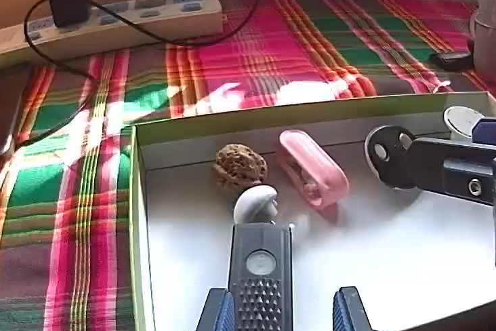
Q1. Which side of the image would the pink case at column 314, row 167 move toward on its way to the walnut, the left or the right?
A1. left

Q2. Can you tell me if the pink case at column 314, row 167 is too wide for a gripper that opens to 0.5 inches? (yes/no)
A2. yes

